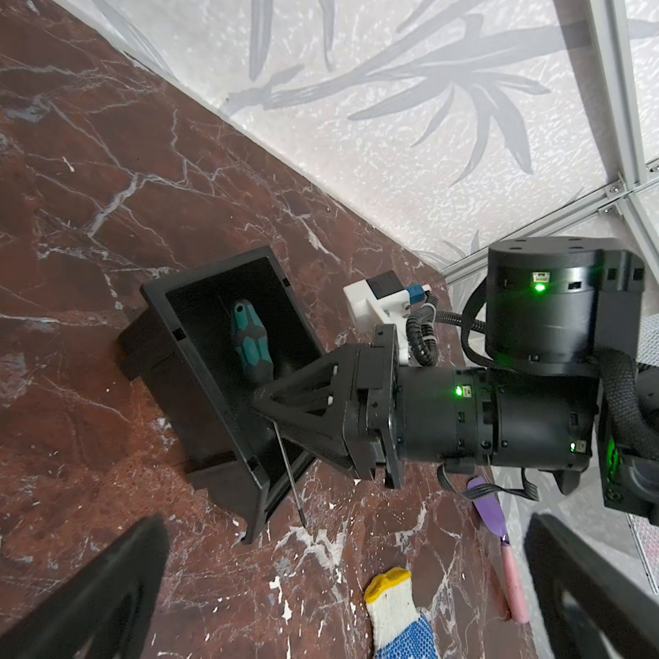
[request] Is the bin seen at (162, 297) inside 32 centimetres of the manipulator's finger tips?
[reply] Yes.
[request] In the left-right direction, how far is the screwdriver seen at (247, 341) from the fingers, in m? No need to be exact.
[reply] Left 0.08 metres.
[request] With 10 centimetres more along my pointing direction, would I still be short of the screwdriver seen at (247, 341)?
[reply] Yes.
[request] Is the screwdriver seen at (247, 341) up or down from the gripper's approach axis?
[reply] Down.
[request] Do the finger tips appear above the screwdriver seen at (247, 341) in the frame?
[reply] No.
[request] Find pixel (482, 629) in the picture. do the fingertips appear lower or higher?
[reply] Higher.
